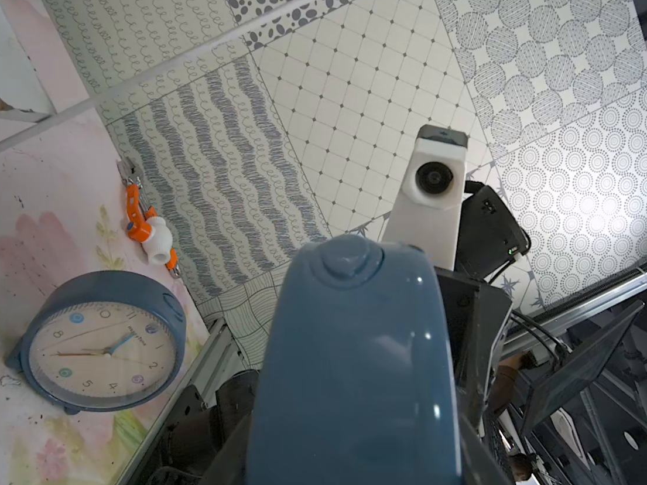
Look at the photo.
- Along the approach direction, how far must the gripper still advance to reach the round blue plastic clock (m)?
- I'd say 0.197m.
- How far must I translate sideways so my jaws align with the round blue plastic clock (m)?
- Just about 0.222m left.
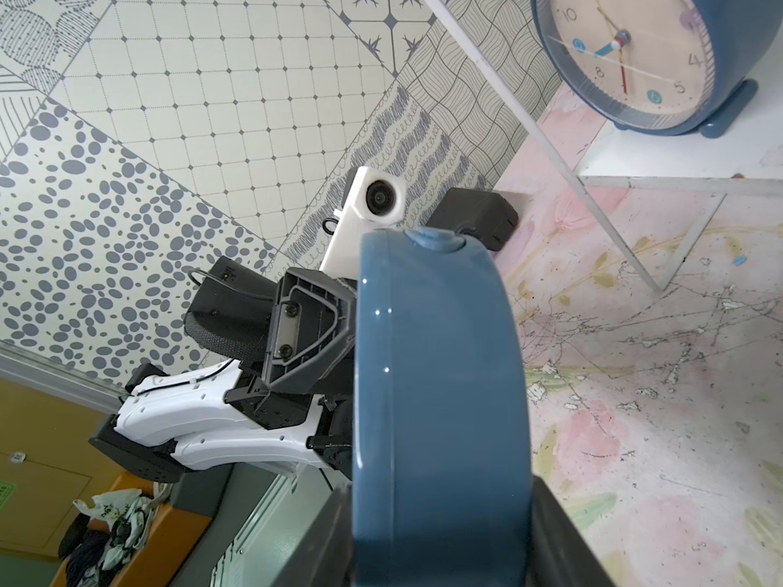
- Along the approach direction, how far must the gripper still advance to reach the blue alarm clock (m)?
- I'd say 0.158m.
- How far must I translate sideways so my jaws align with the blue alarm clock (m)?
- Just about 0.111m right.
